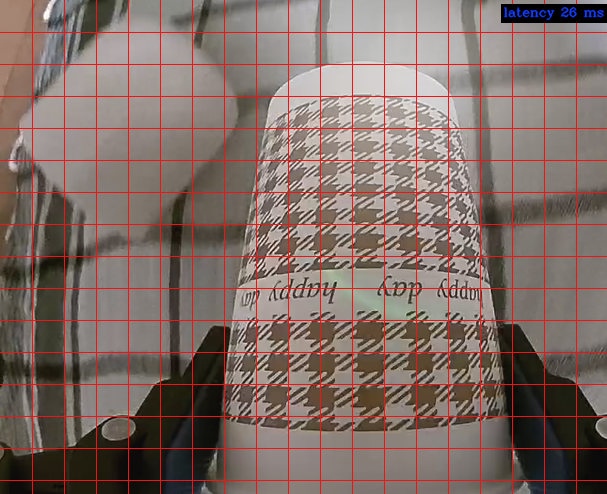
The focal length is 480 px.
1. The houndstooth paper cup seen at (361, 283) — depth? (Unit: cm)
8.4
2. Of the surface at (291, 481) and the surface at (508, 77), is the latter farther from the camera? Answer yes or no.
yes
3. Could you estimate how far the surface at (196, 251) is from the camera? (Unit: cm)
19.1
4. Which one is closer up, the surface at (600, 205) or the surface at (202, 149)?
surface at (600, 205)
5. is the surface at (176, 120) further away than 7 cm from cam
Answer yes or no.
yes
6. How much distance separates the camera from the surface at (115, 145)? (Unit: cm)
14.8
